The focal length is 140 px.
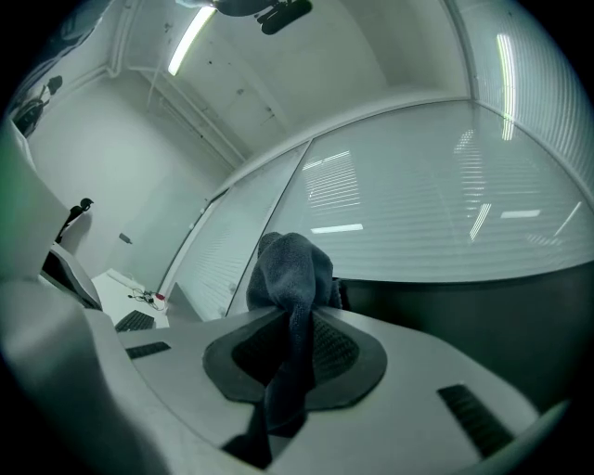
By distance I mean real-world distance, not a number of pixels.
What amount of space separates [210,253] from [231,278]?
0.45 metres

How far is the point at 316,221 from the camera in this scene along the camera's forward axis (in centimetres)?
48.4

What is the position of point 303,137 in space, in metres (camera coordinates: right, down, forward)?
(0.044, -0.941, 1.191)

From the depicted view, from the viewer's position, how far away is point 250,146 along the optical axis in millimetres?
2609

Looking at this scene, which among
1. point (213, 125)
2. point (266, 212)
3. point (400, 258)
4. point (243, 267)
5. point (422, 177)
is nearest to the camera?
point (400, 258)

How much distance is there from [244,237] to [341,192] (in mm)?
513

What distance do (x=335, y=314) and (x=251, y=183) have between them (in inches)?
56.11

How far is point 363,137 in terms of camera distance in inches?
25.90

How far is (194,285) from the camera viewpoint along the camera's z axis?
0.74 metres

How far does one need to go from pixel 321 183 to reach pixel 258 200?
46.3cm

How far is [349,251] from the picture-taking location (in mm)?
354

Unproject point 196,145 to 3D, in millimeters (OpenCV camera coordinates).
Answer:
(-2107, -1857, 2205)

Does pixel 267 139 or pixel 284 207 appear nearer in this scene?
pixel 284 207

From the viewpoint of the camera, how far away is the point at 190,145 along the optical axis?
2.11m

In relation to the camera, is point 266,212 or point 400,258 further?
point 266,212

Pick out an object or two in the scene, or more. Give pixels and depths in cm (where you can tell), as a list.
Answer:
- monitor [464,315]
- cloth [291,277]: 9.8 cm

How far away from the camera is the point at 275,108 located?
73.83 inches

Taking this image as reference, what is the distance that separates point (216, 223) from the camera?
120.7 cm
